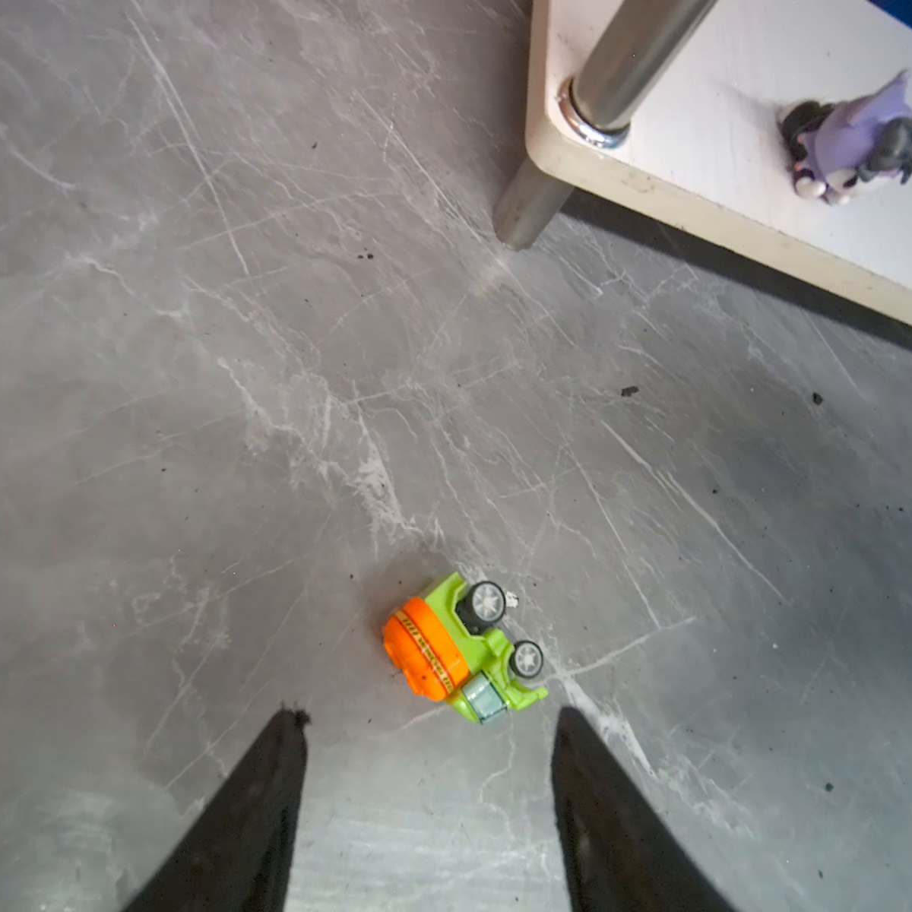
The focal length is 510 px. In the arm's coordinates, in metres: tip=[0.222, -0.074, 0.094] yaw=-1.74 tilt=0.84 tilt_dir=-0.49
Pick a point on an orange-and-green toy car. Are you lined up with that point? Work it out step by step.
Orange-and-green toy car: pixel (463, 647)
Spot straight below the gripper: (337, 689)
Offset right in the picture ≈ 0.036 m
Offset up in the picture ≈ 0.012 m
Picture right, in the arm's axes = (cos(yaw), sin(yaw)) = (cos(-1.74), sin(-1.74)) = (-0.168, -0.986)
Picture up, in the arm's axes = (-sin(yaw), cos(yaw)) = (0.986, -0.168)
Move = offset right * picture right + offset up * picture up = 0.036 * (-0.168, -0.986) + 0.012 * (0.986, -0.168) = (0.006, -0.038) m
New position = tip + move = (0.222, -0.074) + (0.006, -0.038) = (0.228, -0.112) m
Length of the move = sqrt(0.006^2 + (-0.038)^2) = 0.038 m
Lined up (within 0.02 m)? 0.038 >= 0.02, so no
